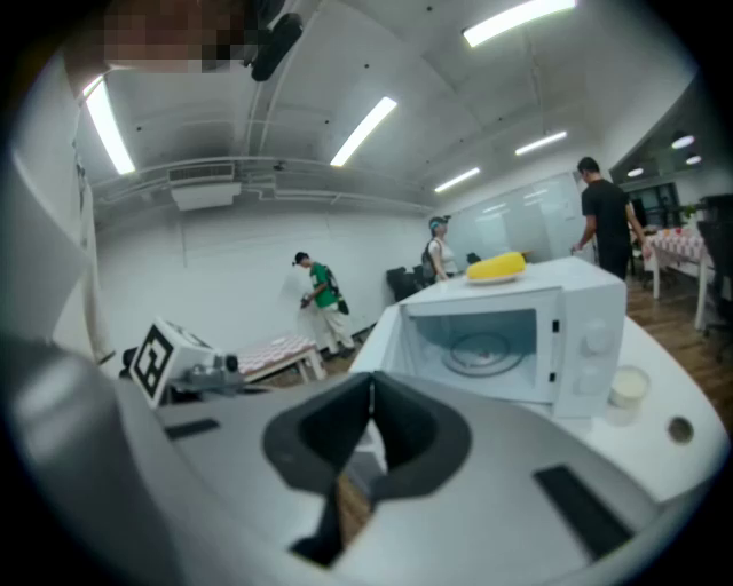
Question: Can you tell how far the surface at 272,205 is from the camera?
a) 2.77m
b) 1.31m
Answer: a)

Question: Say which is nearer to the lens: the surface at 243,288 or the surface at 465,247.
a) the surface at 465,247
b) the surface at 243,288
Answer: b)

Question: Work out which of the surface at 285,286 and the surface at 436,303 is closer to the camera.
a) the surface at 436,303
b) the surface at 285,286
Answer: a)

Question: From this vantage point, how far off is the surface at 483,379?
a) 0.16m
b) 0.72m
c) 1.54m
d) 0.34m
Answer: d)

